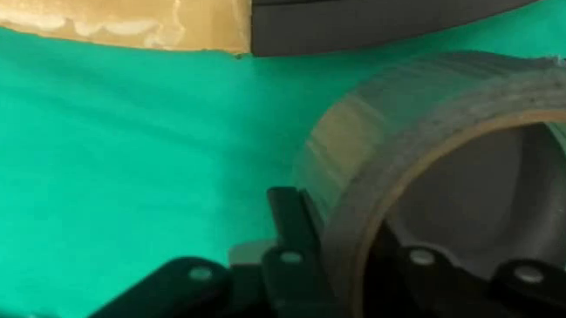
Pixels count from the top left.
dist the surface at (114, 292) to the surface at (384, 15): 22.5 centimetres
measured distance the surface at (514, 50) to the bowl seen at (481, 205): 9.5 centimetres
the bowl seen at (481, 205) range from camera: 40.8 centimetres
